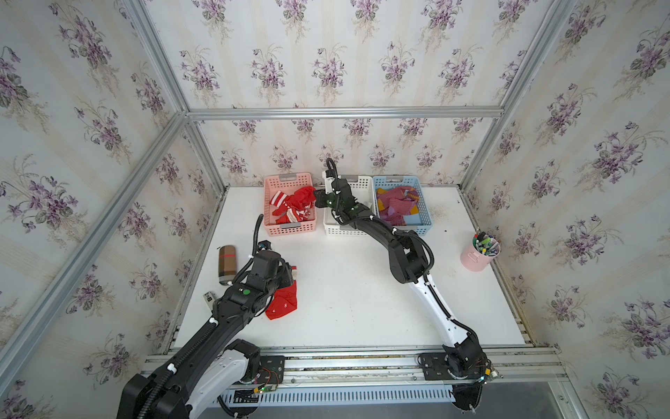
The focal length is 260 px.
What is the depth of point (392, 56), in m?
0.856
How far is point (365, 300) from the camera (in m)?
0.885
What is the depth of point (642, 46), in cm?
56.8
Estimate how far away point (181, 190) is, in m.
0.961
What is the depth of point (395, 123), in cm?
103.8
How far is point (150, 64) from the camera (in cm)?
78.9
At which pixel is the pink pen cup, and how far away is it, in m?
(476, 256), 0.880 m
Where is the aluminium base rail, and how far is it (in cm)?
(332, 365), 75.8 cm
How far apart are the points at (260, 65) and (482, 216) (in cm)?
108.0
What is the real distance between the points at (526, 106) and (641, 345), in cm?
74.4
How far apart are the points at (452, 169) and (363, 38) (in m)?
0.693
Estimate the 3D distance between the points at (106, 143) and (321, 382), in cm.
85.6
